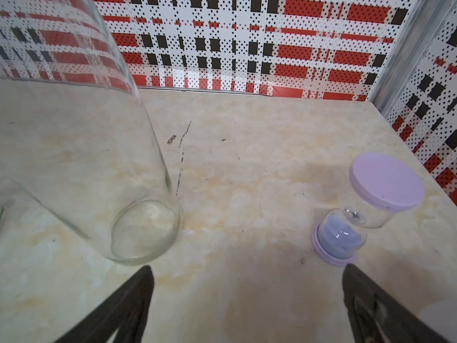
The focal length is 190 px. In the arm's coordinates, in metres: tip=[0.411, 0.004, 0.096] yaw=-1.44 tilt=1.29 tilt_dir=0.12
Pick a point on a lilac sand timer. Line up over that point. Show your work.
Lilac sand timer: at (362, 213)
Where the gripper would land: (238, 321)
Gap right in the picture ~ 0.085 m
Gap up in the picture ~ 0.046 m
Picture right, in the arm's axes = (cos(yaw), sin(yaw)) = (cos(-1.44), sin(-1.44)) = (0.130, -0.991)
Picture up, in the arm's axes = (-sin(yaw), cos(yaw)) = (0.991, 0.130)
Move = gap right * picture right + gap up * picture up = 0.085 * (0.130, -0.991) + 0.046 * (0.991, 0.130) = (0.057, -0.078) m
Target = tip + move = (0.411, 0.004) + (0.057, -0.078) = (0.468, -0.074) m
Length of the move = sqrt(0.057**2 + (-0.078)**2) = 0.097 m
Lined up to begin with (within 0.02 m)? 0.097 >= 0.02, so no
